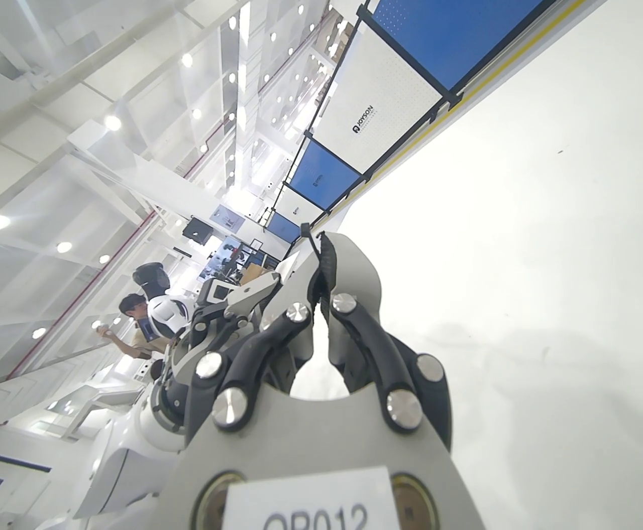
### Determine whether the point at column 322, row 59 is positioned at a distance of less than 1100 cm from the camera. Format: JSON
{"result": true}

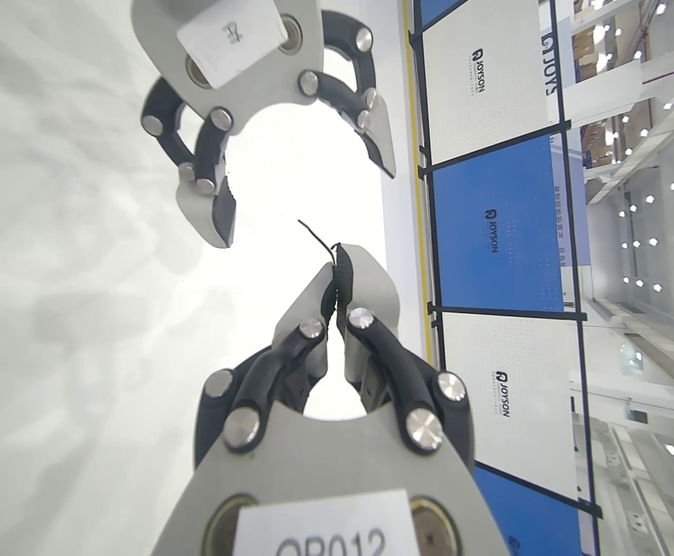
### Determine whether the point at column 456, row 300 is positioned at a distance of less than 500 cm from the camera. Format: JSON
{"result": true}

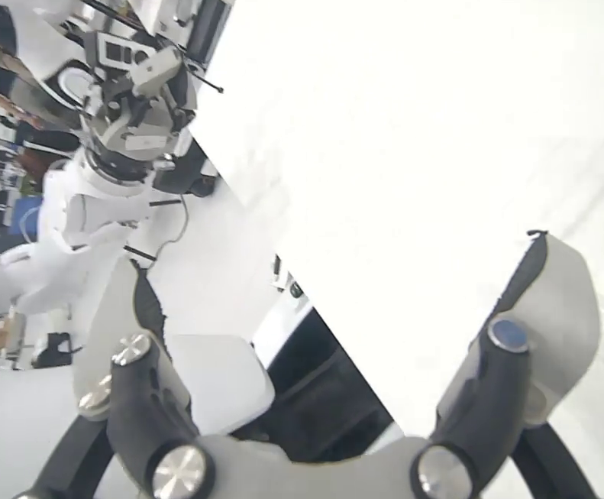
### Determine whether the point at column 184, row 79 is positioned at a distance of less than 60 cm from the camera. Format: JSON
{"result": true}

